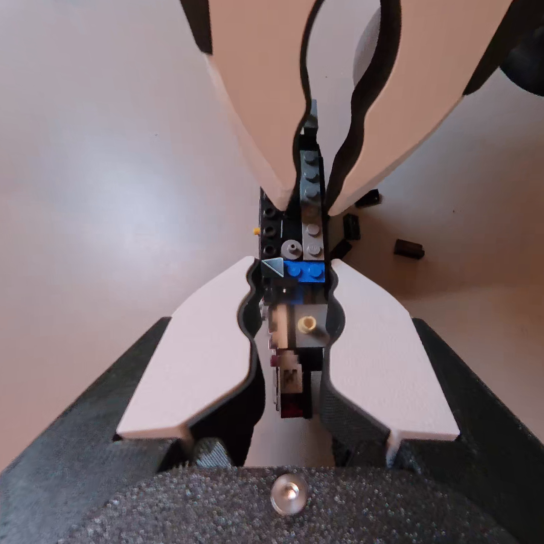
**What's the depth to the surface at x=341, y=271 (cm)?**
11.3cm

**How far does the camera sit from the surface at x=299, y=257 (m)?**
0.115m

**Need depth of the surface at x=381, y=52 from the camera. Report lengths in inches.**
3.2in

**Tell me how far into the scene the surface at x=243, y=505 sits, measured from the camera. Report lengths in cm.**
4.6cm

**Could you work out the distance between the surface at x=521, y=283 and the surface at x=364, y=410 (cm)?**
17.0cm

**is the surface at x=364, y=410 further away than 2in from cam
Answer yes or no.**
yes

